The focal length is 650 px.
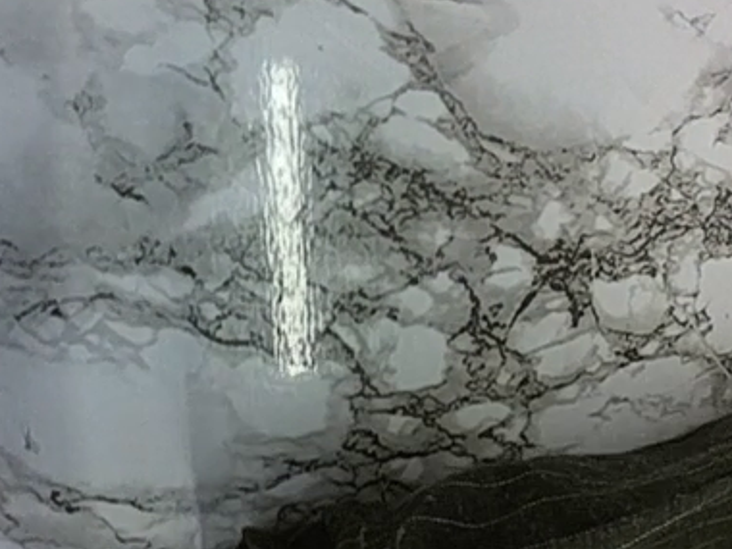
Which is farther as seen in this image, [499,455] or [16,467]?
[499,455]

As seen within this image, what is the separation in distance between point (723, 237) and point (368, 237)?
0.525 feet

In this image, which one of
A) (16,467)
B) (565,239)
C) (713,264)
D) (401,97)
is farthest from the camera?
(713,264)

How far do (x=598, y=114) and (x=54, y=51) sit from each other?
0.19 metres

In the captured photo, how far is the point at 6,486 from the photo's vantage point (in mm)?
168

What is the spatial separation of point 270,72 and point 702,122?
0.18 metres

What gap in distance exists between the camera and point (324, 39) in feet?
0.64

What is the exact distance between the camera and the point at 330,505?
0.20 meters

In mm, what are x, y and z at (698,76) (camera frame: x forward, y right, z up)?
(245, 143, 84)

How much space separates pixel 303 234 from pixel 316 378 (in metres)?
0.04

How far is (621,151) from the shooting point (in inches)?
9.11

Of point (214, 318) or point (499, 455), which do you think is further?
point (499, 455)

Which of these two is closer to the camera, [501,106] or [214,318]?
[214,318]

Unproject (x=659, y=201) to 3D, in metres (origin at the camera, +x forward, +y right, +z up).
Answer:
(0.238, 0.116, 0.028)

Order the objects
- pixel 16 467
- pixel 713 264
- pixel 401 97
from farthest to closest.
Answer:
pixel 713 264
pixel 401 97
pixel 16 467

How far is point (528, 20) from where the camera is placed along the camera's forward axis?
0.715ft

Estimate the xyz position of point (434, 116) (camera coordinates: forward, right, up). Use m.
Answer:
(0.207, 0.022, 0.051)

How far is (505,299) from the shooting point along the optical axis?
216 millimetres

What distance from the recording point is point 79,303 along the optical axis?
0.572 feet

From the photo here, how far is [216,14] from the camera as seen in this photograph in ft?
0.60

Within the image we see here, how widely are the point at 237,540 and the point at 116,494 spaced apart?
0.04m

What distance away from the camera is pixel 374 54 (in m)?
0.20

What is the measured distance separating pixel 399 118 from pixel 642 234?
10.7 centimetres
